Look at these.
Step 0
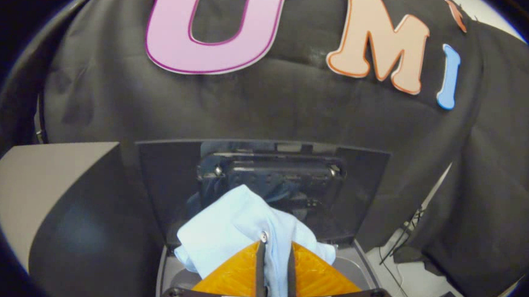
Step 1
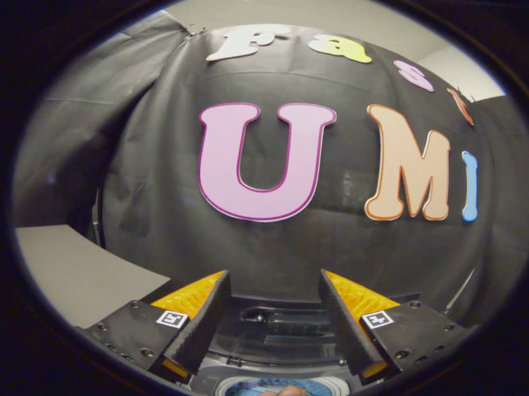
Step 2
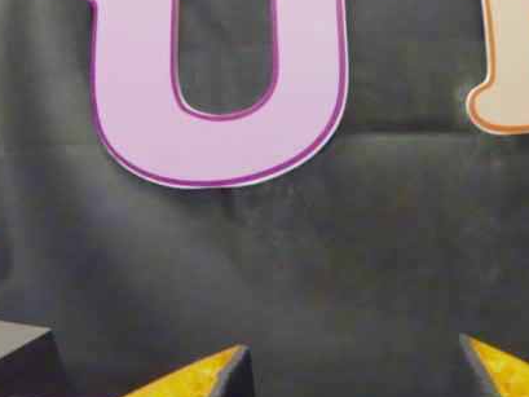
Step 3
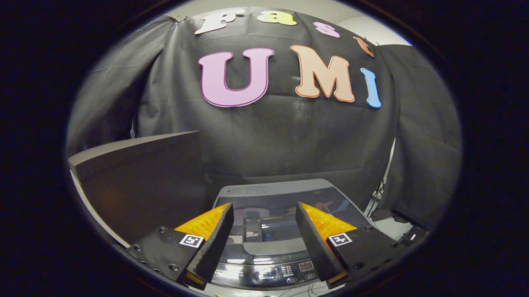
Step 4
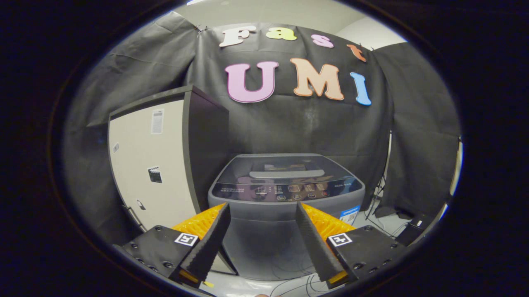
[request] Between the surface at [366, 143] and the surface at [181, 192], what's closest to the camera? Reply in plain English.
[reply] Going with the surface at [181, 192].
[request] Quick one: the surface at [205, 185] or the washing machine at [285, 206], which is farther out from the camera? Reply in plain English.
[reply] The farther one is the surface at [205, 185].
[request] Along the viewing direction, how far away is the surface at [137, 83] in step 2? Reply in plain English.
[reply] Maybe 0.370 metres.
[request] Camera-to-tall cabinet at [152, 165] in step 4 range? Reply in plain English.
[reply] I'd estimate 0.228 metres.
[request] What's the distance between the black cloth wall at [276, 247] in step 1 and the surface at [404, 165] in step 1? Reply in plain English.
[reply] Best guess: 0.375 metres.
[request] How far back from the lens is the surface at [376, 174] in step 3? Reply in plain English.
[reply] Its depth is about 0.569 metres.
